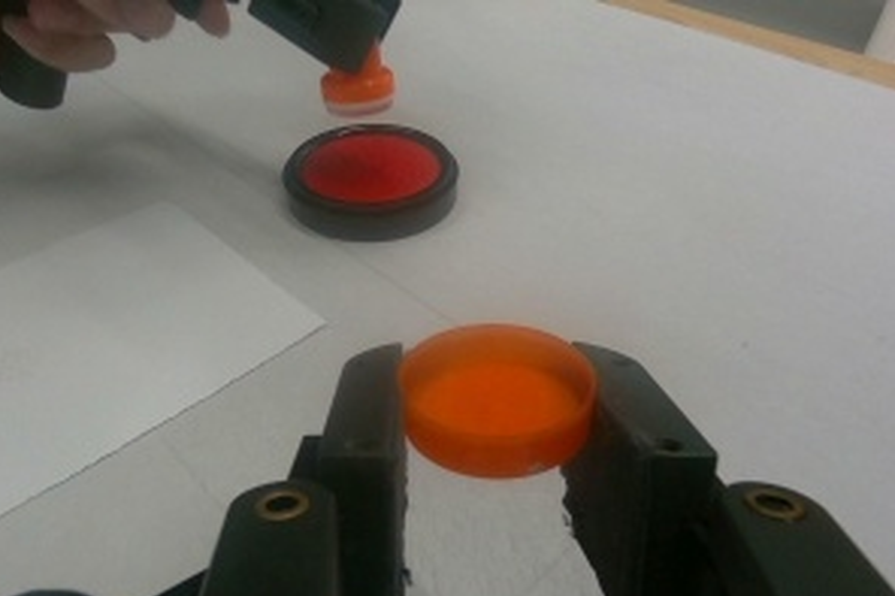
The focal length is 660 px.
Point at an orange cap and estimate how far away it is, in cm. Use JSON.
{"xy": [355, 92], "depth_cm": 22.3}
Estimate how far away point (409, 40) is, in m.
0.39
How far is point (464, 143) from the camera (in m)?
0.30
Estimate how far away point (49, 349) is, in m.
0.20
